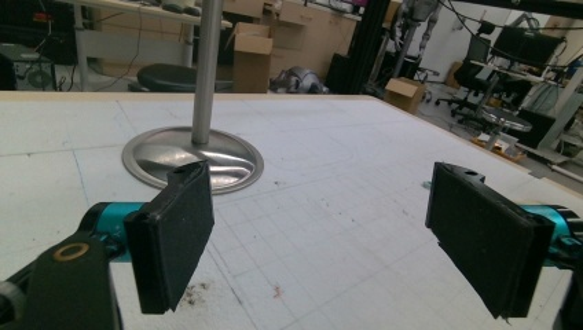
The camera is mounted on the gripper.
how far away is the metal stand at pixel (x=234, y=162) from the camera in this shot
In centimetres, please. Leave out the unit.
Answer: 32.9
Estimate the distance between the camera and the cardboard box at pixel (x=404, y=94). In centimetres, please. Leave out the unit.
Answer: 285.8
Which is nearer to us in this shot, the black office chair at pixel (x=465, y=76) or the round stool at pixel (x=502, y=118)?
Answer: round stool
